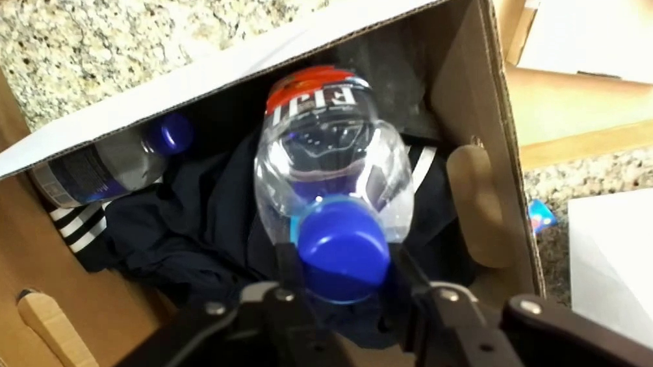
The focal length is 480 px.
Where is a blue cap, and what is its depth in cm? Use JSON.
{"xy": [341, 239], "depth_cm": 14.5}
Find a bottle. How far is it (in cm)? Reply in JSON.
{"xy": [115, 164], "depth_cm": 37.0}
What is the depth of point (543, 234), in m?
0.575
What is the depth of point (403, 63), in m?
0.403
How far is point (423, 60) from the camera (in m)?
0.405
